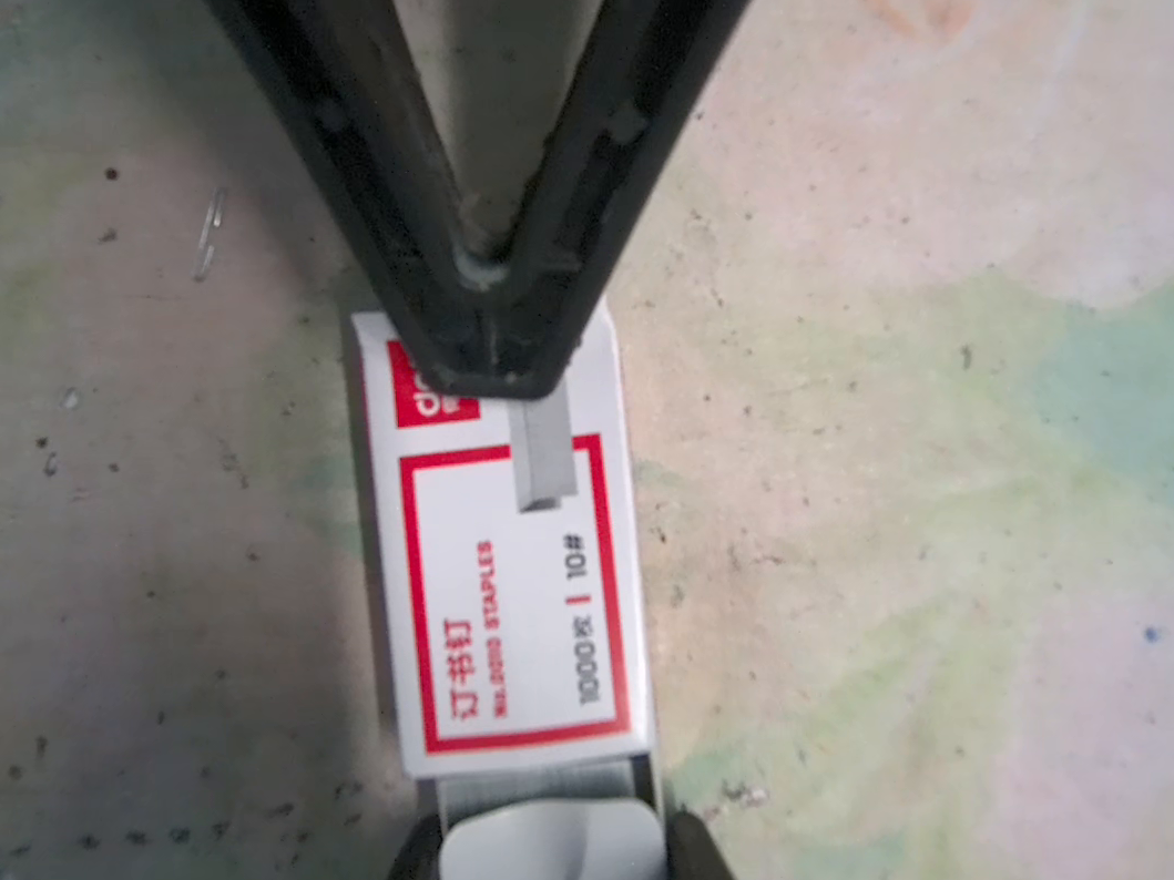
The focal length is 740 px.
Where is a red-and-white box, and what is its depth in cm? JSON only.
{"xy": [518, 630], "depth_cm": 8.7}
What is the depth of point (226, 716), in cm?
10.0
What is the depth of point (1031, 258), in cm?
9.9
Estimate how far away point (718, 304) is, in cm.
9.9
